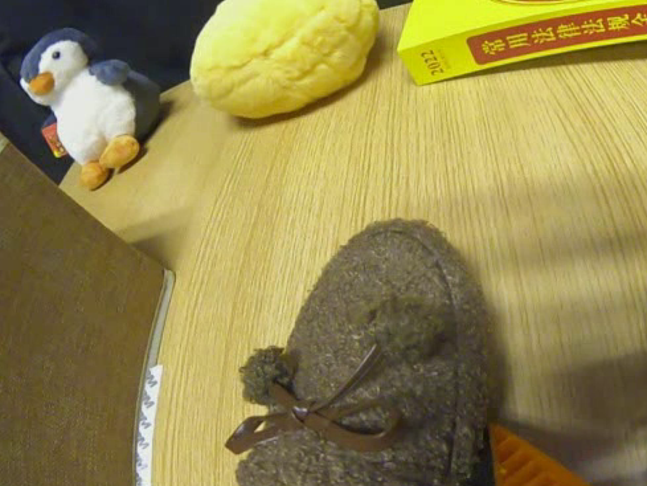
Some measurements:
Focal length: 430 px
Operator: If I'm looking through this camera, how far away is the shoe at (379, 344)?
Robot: 12.9 centimeters
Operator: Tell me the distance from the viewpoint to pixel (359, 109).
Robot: 32.6 centimeters
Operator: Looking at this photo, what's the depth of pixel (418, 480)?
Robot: 9.7 centimeters
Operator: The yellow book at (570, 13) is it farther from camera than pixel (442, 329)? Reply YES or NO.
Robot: YES
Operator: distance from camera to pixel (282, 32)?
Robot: 29.5 centimeters
